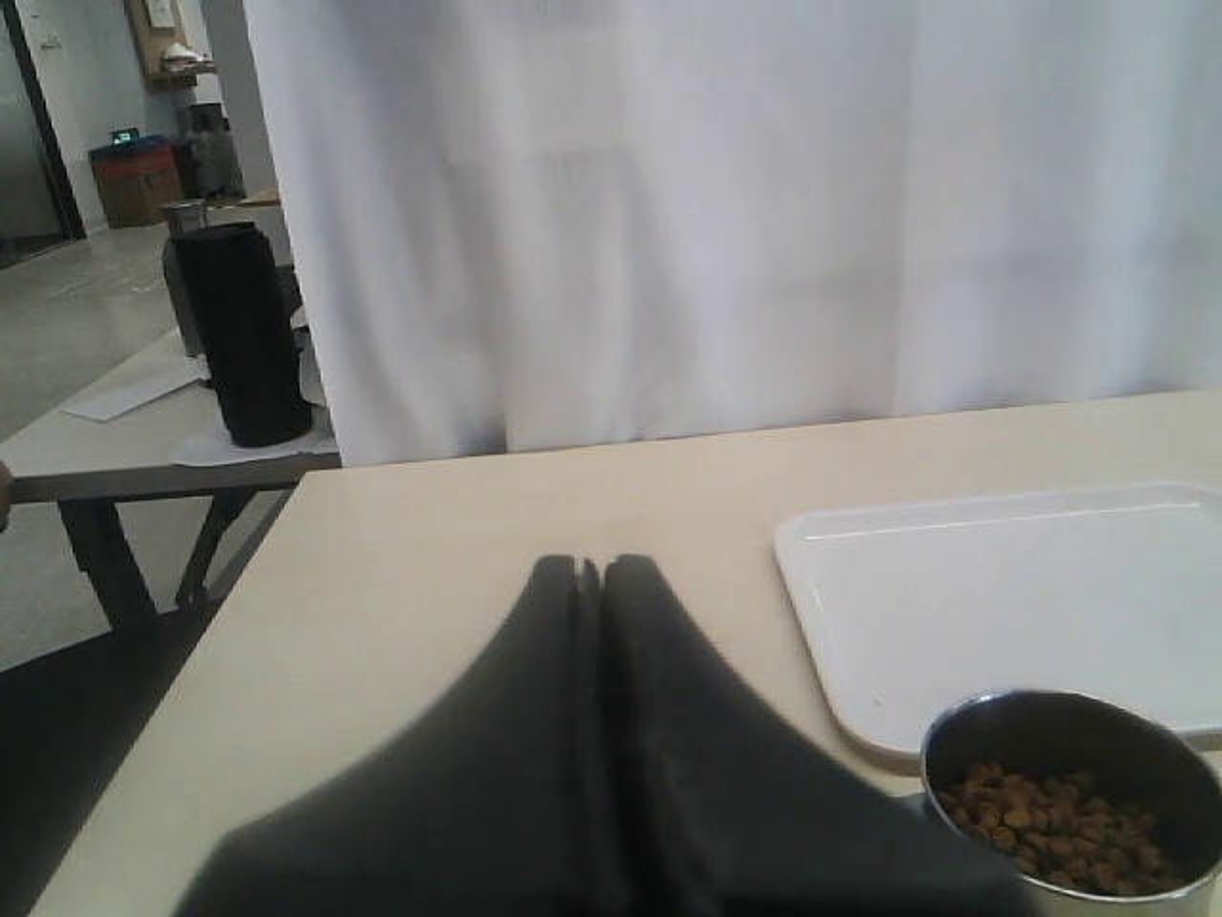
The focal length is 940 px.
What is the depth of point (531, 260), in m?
0.698
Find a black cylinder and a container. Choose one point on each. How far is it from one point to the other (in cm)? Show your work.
Black cylinder: at (226, 262), depth ~ 81.5 cm
Container: at (1041, 734), depth ~ 35.5 cm
Gap across the image ~ 55.1 cm
Depth gap = 81.5 - 35.5 = 46.0 cm
Distance = sqrt(gap across the image**2 + depth gap**2) = sqrt(55.1**2 + 46.0**2) = 71.8 cm
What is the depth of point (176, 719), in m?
0.505
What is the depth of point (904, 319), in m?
0.719
